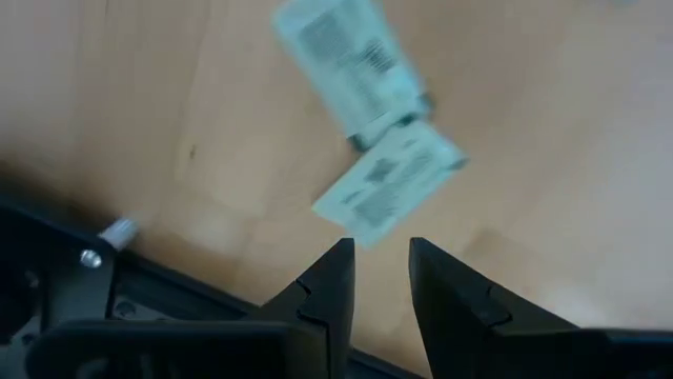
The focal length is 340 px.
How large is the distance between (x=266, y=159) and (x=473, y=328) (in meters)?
0.116

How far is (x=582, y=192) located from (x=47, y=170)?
9.86 inches

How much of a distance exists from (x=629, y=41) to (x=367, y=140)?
0.099 metres

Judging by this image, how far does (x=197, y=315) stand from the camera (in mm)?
181

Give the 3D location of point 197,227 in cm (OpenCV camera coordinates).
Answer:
(-7.3, 1.8, 17.4)

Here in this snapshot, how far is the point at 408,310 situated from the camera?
0.188 metres

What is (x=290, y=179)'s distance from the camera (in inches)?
6.18

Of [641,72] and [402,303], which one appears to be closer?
[641,72]

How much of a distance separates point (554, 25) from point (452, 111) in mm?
44

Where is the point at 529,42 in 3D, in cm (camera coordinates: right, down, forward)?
(6.9, -5.4, 12.2)

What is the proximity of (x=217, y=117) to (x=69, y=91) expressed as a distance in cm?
6.5

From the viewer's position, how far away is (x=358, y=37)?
0.126 metres

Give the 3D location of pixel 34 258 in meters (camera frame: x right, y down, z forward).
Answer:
(-0.148, 0.032, 0.164)

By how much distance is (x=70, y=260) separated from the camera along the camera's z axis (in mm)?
164

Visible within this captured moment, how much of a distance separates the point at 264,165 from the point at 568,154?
0.130m

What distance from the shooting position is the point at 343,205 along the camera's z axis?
16.0 centimetres

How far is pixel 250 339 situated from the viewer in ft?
0.115

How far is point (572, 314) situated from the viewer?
18.0 centimetres

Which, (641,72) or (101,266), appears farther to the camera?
(101,266)

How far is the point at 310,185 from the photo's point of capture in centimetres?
15.8
